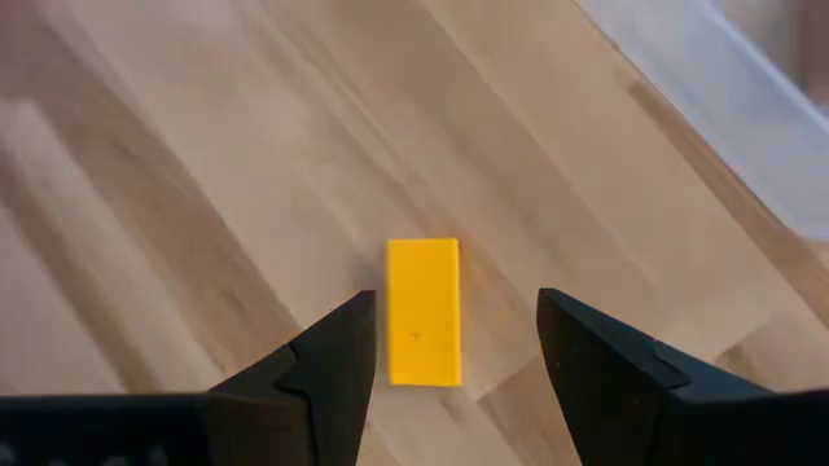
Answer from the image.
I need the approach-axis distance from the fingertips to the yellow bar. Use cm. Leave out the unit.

5.5

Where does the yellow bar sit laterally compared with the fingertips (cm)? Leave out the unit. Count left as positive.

1.0

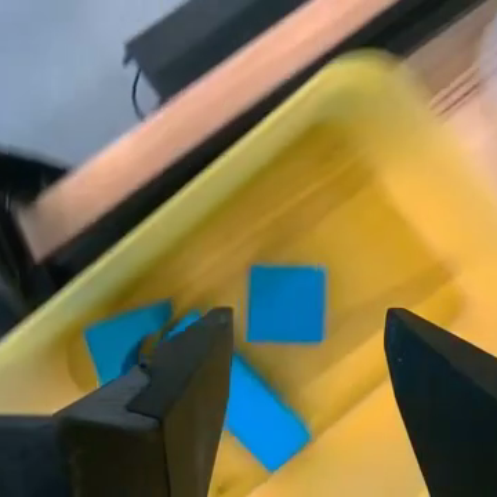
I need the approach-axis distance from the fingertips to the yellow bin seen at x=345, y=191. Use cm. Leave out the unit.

10.5

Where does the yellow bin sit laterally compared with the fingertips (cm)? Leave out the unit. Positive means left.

-2.1

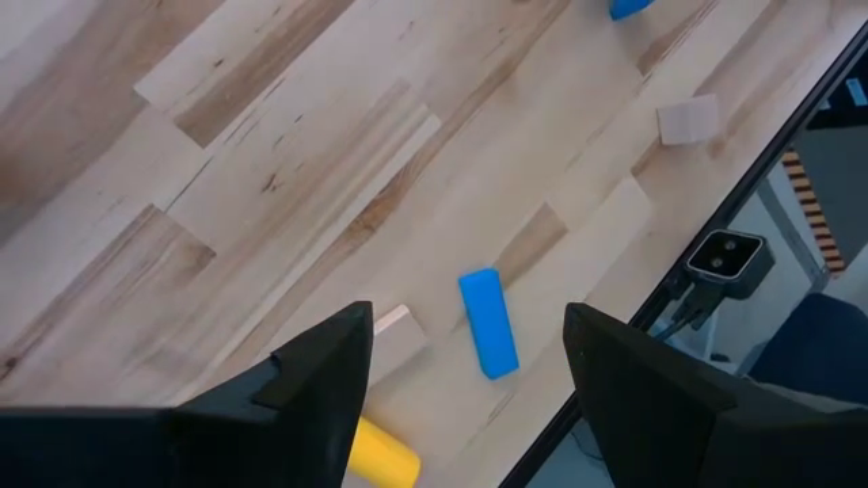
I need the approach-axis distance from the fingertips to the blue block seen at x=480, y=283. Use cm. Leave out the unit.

17.8

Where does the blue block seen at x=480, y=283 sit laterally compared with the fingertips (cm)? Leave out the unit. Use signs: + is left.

-1.9

